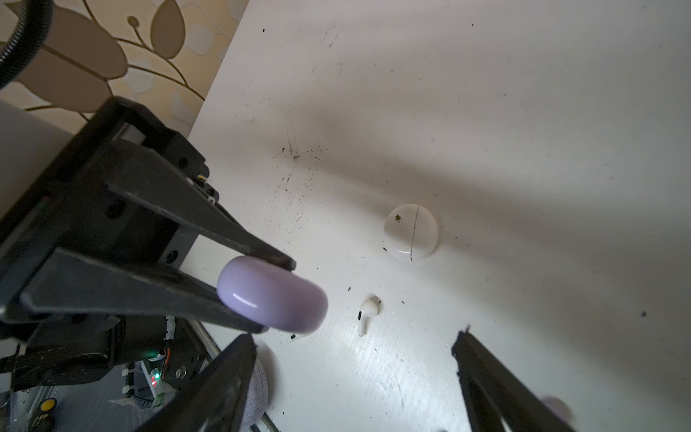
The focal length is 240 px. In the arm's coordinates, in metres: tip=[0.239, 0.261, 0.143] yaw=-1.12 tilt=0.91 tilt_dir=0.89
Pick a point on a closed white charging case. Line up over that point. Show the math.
Closed white charging case: pixel (410, 232)
Spot straight below the gripper: (427, 321)
Offset right in the picture ≈ -0.002 m
Offset up in the picture ≈ 0.069 m
Picture right, in the arm's axes = (cos(yaw), sin(yaw)) = (cos(-1.12), sin(-1.12)) = (0.436, -0.900)
Picture up, in the arm's axes = (-sin(yaw), cos(yaw)) = (0.900, 0.436)
Move = offset right × picture right + offset up × picture up = -0.002 × (0.436, -0.900) + 0.069 × (0.900, 0.436) = (0.061, 0.032) m
Goal = tip + move = (0.239, 0.261) + (0.061, 0.032) = (0.300, 0.293) m
Distance to move = √(0.061² + 0.032²) = 0.069 m
Lined up to begin with (within 0.02 m)? 0.069 ≥ 0.02, so no
